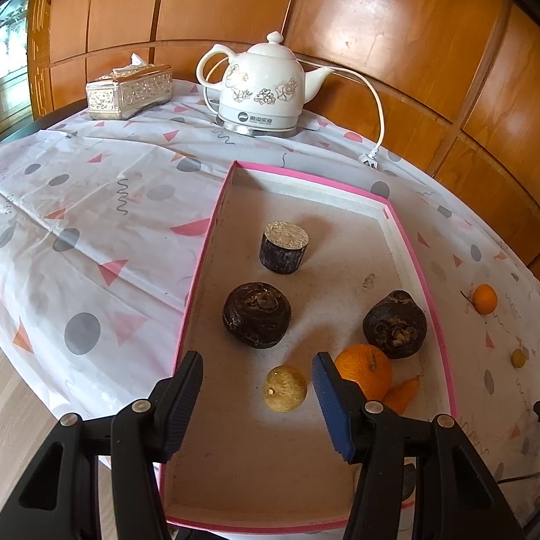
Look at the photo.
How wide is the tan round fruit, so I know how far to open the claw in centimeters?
2.3

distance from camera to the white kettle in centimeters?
29.9

